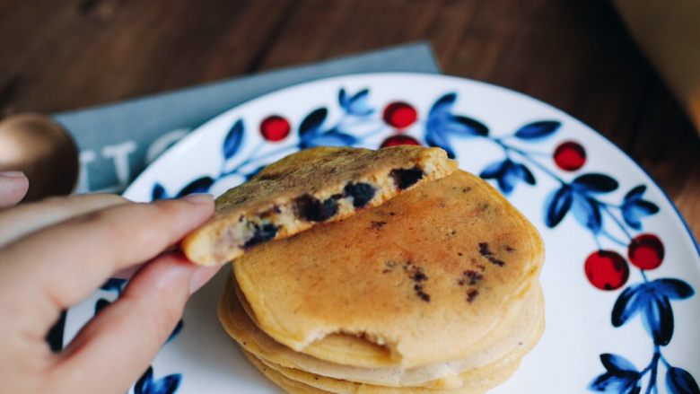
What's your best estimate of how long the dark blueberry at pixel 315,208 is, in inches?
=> 0.5
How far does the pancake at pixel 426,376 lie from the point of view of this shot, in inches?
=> 11.4
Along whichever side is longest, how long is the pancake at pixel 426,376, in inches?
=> 3.7
